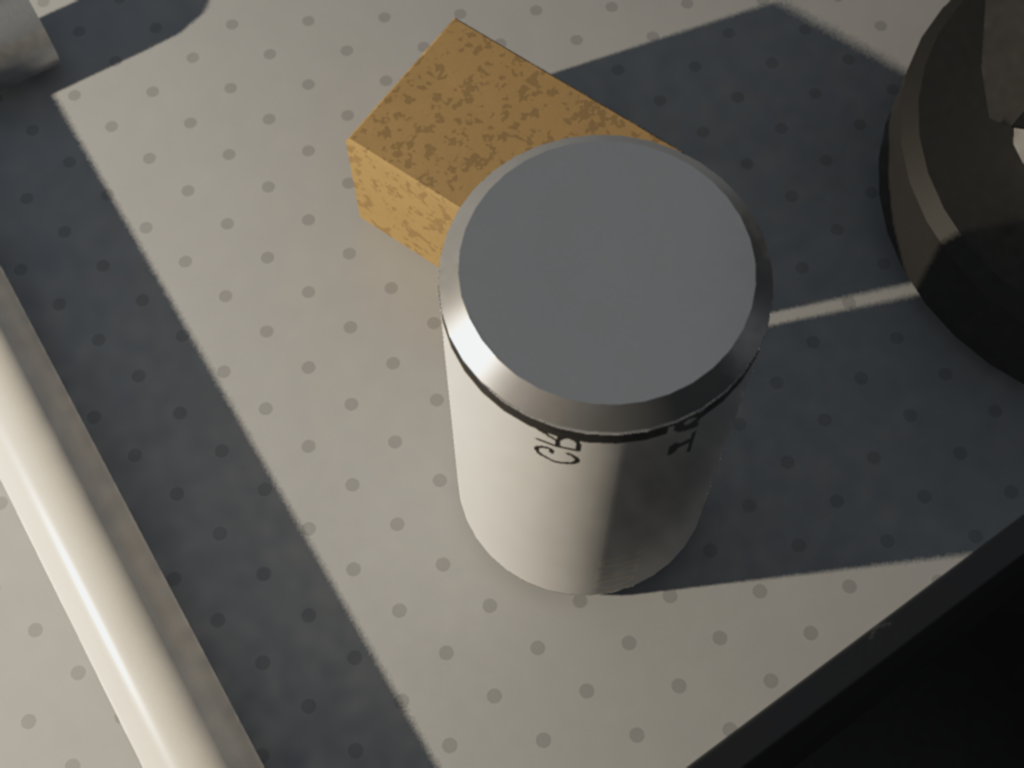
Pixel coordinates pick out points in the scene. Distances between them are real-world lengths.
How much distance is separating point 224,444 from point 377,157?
8.8 cm

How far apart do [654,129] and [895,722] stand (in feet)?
0.605

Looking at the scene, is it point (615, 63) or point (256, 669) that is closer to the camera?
point (256, 669)

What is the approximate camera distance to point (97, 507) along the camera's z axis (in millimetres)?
377

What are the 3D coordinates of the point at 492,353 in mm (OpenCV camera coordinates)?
(-4, -6, 285)

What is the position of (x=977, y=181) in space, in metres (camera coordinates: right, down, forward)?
(0.124, -0.054, 0.401)

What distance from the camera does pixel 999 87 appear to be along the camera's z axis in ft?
1.156

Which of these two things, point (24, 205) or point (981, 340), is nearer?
point (981, 340)

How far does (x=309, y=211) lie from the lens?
1.436 ft

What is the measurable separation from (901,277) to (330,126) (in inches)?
6.82

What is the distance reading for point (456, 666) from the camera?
1.261 feet

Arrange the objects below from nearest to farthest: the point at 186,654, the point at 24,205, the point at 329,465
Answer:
the point at 186,654 < the point at 329,465 < the point at 24,205

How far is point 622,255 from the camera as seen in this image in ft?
0.963

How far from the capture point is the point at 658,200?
0.298 m

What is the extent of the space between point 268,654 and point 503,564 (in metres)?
0.065

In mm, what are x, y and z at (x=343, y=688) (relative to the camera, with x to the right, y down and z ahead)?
(-43, 77, 382)

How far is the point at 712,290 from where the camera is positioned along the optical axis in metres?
0.290

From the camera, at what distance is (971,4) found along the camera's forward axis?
0.424 m

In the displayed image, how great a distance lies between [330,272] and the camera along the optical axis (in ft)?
1.410

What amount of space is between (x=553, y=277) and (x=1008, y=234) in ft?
0.528

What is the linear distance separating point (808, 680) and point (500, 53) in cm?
24.1

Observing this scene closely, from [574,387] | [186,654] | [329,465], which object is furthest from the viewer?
[329,465]
